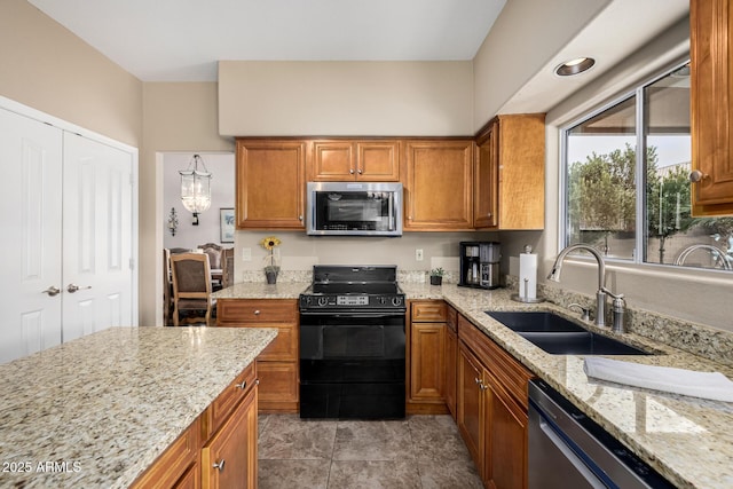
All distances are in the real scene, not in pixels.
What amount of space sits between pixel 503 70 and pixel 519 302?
4.92 feet

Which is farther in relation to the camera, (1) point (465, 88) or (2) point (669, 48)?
(1) point (465, 88)

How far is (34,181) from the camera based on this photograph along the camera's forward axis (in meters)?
2.12

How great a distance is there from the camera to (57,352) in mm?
1148

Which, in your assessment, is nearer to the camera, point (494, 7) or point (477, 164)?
point (494, 7)

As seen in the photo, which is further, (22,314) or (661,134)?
(22,314)

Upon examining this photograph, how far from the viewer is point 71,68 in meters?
2.40

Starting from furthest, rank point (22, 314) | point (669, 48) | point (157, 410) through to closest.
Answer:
point (22, 314), point (669, 48), point (157, 410)

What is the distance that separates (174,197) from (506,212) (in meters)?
6.49

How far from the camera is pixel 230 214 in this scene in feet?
21.2

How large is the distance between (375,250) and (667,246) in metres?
2.05

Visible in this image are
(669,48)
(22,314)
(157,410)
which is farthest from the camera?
(22,314)

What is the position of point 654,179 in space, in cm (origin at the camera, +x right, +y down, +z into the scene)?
(132, -30, 148)

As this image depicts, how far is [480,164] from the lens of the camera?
264 centimetres

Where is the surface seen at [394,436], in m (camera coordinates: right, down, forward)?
(0.19, 1.30, 2.20)

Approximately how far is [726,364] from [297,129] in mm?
2767

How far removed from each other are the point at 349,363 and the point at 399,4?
2.43 metres

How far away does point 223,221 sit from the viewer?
253 inches

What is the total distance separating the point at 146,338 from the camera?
1.32 metres

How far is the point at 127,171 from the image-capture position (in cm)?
293

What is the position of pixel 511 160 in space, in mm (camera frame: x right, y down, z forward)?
(1002, -578, 2240)

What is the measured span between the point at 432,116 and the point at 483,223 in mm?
1000

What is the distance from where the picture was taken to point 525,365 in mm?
1224
